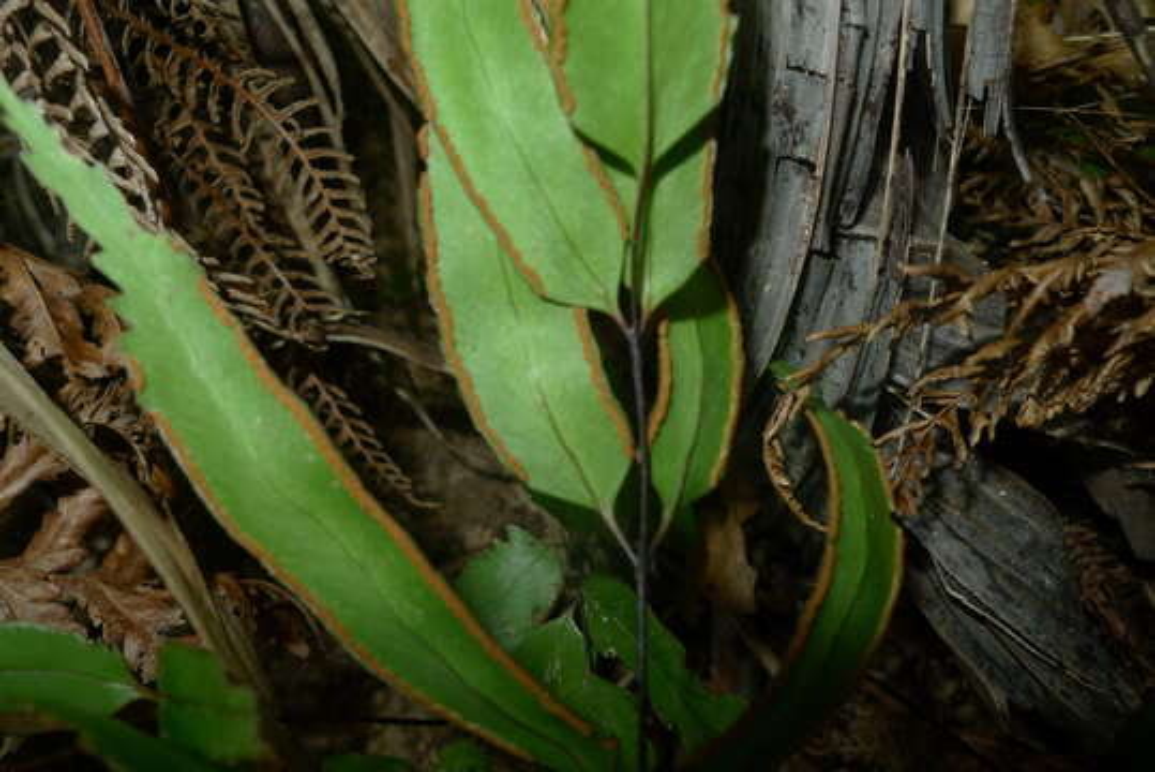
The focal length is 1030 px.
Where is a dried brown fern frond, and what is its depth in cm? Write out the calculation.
Pixel: (245, 228)
Opposite edges: (168, 106), (320, 342)
Size in the image = sqrt((320 - 168)**2 + (342 - 106)**2) = 281 px
Real size ~ 4.5 cm
Distance = focal length * real size / size in the image = 1030 * 4.5 / 281 = 16.5 cm
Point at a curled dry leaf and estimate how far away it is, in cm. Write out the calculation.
Pixel: (729, 552)
Opposite edges: (731, 483), (731, 612)
Size in the image = 612 - 483 = 129 px
Real size ~ 2.0 cm
Distance = focal length * real size / size in the image = 1030 * 2.0 / 129 = 16.0 cm
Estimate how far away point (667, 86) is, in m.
0.104
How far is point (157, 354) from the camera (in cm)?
10.8
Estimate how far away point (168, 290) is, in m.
0.108
